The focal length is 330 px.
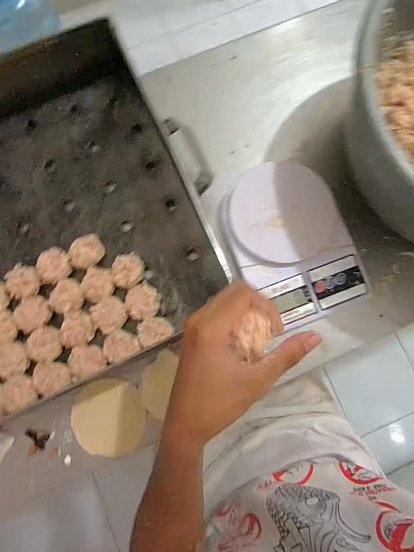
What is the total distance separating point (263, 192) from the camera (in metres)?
0.424

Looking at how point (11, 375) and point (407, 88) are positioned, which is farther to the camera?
point (407, 88)

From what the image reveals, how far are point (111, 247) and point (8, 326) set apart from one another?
0.519 feet

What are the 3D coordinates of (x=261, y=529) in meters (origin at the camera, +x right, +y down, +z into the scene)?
(0.063, 0.295, 0.384)

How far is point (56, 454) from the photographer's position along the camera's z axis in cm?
42.1

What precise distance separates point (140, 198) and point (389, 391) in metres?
1.268

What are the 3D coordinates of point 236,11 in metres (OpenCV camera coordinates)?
(0.140, -1.249, 1.530)

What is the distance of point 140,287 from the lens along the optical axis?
41.4 centimetres

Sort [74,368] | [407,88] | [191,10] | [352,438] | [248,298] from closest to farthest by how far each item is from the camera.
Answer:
1. [248,298]
2. [74,368]
3. [407,88]
4. [352,438]
5. [191,10]

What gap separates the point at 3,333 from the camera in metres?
0.407

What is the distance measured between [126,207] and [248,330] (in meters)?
0.287

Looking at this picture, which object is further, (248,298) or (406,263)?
(406,263)

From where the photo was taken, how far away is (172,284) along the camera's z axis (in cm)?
43.7

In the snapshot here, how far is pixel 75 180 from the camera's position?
1.557 ft

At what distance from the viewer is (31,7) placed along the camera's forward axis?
116.2 centimetres

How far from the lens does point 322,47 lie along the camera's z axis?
0.496 m

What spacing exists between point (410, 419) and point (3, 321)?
140.3cm

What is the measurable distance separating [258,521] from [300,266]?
0.312 metres

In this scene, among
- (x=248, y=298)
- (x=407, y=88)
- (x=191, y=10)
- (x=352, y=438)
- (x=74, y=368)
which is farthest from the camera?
(x=191, y=10)

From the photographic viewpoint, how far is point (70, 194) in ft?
1.546

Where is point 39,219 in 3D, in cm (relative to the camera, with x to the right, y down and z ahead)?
(-23.4, -8.0, 46.4)

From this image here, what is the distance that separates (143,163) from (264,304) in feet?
1.009

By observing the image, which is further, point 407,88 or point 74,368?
point 407,88
